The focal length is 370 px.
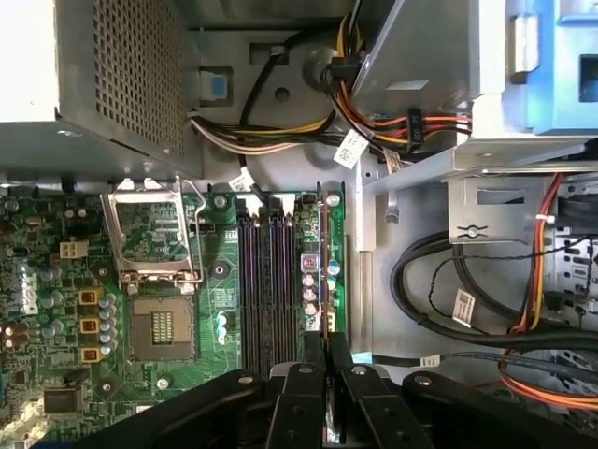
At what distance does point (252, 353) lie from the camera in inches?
9.27

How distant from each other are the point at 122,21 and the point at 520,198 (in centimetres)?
20.3

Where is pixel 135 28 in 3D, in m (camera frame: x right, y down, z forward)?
(-0.063, -0.077, 0.141)

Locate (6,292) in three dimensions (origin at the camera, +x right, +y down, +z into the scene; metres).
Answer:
(-0.189, 0.041, 0.235)

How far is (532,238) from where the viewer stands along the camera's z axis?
0.20 meters

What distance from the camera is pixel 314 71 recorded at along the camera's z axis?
0.25 meters

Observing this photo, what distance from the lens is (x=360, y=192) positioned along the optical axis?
24.4cm

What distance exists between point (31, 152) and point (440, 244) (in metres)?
0.22

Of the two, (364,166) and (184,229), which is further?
(364,166)

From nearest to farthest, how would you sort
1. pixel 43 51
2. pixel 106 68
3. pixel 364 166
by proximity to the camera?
pixel 43 51 → pixel 106 68 → pixel 364 166

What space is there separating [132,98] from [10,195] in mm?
157

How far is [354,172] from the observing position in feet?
0.81

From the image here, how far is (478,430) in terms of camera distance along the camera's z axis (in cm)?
9.0

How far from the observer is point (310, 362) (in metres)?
0.13

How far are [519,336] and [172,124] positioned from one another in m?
0.23

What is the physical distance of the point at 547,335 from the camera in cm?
21.2

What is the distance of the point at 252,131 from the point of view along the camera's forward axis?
23.4cm

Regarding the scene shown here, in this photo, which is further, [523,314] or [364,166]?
[364,166]

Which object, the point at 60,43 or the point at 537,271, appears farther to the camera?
the point at 537,271

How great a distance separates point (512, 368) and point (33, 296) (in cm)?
32.5

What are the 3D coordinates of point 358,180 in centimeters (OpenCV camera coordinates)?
(3.9, -3.2, 24.5)

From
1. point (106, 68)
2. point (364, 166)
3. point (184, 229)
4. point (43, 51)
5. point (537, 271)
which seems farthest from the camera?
point (364, 166)

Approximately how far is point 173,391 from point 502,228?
8.78 inches
